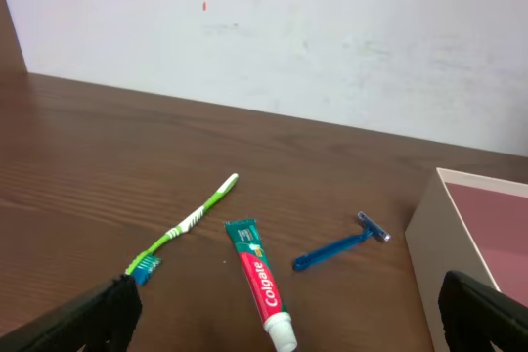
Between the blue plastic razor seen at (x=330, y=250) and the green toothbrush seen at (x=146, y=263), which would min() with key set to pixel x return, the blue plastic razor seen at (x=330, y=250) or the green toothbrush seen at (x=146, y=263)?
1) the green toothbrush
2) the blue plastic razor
1
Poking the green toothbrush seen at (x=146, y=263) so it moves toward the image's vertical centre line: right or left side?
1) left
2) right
1
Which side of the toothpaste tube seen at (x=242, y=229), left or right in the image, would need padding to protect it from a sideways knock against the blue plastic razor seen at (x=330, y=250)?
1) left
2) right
2
